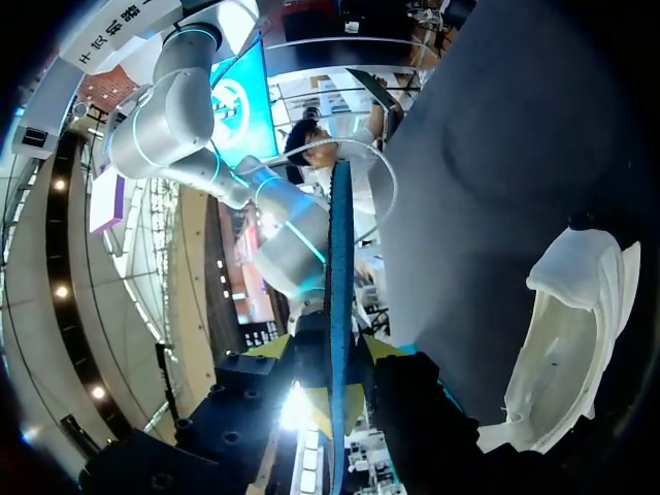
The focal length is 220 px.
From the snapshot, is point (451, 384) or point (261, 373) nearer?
point (261, 373)

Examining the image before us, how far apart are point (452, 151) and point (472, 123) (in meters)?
0.075

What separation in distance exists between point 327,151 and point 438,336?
93.2 cm

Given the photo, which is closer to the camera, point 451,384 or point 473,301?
point 473,301

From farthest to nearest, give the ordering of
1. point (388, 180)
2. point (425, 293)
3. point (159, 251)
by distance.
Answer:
point (159, 251), point (388, 180), point (425, 293)

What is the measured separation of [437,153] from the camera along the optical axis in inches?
13.01

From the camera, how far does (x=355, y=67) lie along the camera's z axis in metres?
1.273

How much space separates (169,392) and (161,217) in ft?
16.107

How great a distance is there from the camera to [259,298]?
6580 millimetres

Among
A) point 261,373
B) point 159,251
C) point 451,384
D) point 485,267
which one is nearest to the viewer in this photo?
point 261,373

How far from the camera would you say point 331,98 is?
208.6 cm

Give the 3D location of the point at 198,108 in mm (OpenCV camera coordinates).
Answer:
(-184, -205, 219)

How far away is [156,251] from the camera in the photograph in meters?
4.333

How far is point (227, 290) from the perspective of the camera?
619.0 centimetres

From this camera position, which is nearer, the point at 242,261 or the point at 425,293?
the point at 425,293

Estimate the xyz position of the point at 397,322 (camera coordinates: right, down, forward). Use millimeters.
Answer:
(277, 279, 811)

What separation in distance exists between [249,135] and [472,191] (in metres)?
1.260

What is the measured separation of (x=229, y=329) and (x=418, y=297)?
6792mm

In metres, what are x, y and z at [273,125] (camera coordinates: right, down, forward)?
(-0.326, -0.763, 1.121)

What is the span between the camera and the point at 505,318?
0.704 feet

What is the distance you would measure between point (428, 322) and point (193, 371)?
6310 millimetres

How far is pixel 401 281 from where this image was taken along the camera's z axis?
0.707 metres

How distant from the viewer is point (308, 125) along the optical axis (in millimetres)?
951
